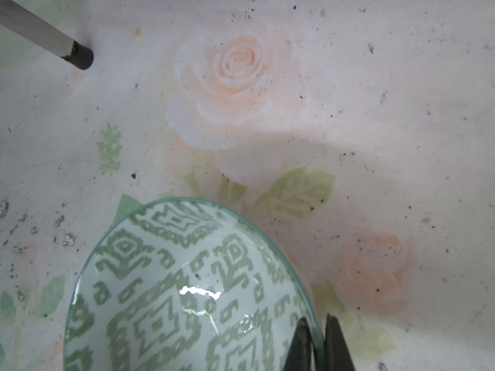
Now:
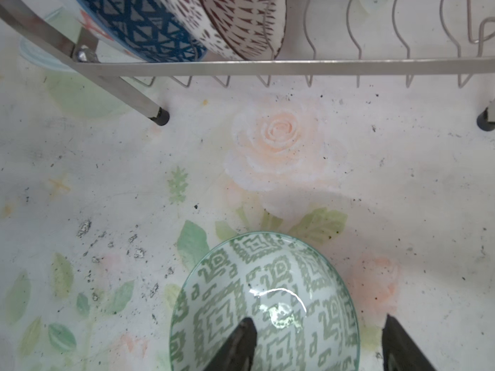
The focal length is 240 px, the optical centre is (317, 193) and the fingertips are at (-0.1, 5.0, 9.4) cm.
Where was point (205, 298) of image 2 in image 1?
[125, 299]
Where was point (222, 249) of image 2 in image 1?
[123, 230]
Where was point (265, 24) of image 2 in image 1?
out of view
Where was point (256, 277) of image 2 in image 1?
[205, 265]
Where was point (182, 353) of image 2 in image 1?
out of view
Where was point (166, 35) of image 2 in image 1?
out of view
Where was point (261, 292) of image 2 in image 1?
[215, 284]
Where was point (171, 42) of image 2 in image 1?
out of view
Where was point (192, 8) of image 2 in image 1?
out of view
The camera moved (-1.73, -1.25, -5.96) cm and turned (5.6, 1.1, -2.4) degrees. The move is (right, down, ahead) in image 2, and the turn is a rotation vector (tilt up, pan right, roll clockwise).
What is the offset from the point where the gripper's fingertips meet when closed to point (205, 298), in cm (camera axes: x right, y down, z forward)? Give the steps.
Match in image 1: (125, 299)
Lens distortion: small
With the camera's turn undone = (125, 299) rotated by (-5.6, -1.1, 2.4) degrees = (103, 321)
Shift in x = 103 - 205 = -102 px
Pixels from centre = 103 - 317 = -214 px
Depth = (focal length · move right - pixels from centre · move ahead) / shift = (240 · (-1.73) - (-214) · (-5.96)) / (-102) = (-415.2 - 1275.44) / (-102) = -1690.64 / (-102) = 16.6 cm
Right of the camera ≈ -7.8 cm
Down from the camera ≈ 6.8 cm
From the fingertips = (right, down, depth) - fingertips = (-7.8, 6.8, 16.6) - (-0.1, 5.0, 9.4) = (-7.7, 1.8, 7.2) cm
If I closed now, would that point be between the fingertips? no
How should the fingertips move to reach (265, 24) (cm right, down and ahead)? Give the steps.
Match in image 1: out of view, so can't triangulate
Depth by eye ≈ 19.1 cm
Right of the camera ≈ -4.2 cm
Down from the camera ≈ -12.7 cm
From the fingertips = (right, down, depth) - fingertips = (-4.2, -12.7, 19.1) - (-0.1, 5.0, 9.4) = (-4.1, -17.7, 9.7) cm
If I closed now, would that point be between the fingertips? no
